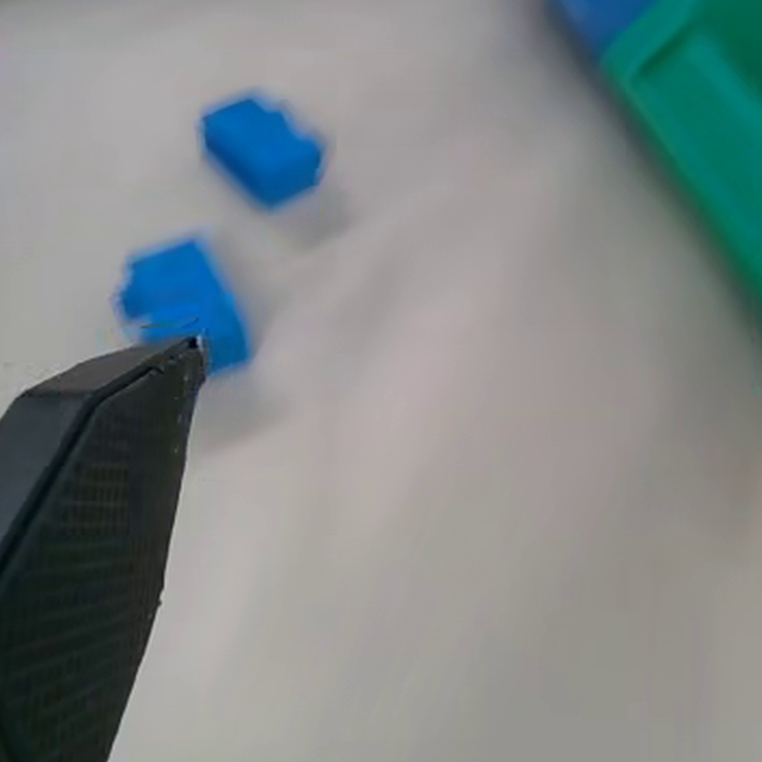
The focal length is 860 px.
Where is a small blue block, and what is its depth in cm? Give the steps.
Pixel: (251, 137)
Endpoints: (223, 105), (307, 189)
Size in the image = sqrt((307 - 223)^2 + (189 - 105)^2) = 119 px
Actual size ≈ 3.4 cm
Distance = focal length * actual size / size in the image = 860 * 3.4 / 119 = 24.6 cm
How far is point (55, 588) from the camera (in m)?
0.063
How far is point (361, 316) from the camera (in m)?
0.225
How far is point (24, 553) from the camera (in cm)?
5.9
